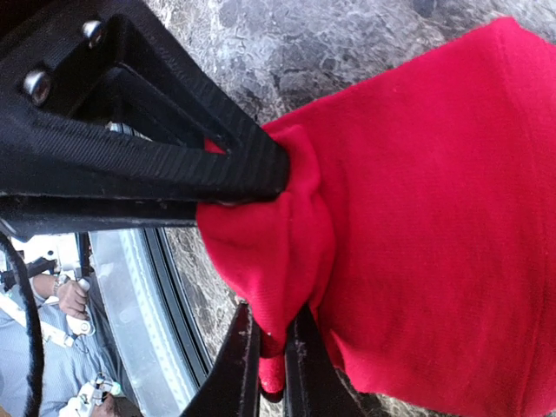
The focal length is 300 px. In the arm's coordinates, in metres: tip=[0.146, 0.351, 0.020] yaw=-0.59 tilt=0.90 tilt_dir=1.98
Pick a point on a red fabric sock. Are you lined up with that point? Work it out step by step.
Red fabric sock: at (410, 226)
Spot straight below the gripper: (306, 299)
Error right in the picture ≈ 0.031 m
Error up in the picture ≈ 0.029 m
Picture right, in the arm's axes = (cos(yaw), sin(yaw)) = (cos(-0.59), sin(-0.59)) = (0.831, -0.556)
Picture up, in the arm's axes = (-sin(yaw), cos(yaw)) = (0.556, 0.831)
Move = error right * picture right + error up * picture up = 0.031 * (0.831, -0.556) + 0.029 * (0.556, 0.831) = (0.042, 0.007) m
Target = tip + move = (0.146, 0.351) + (0.042, 0.007) = (0.188, 0.358) m
Distance to move = sqrt(0.042^2 + 0.007^2) = 0.043 m
Lined up (within 0.02 m)? 0.043 >= 0.02, so no
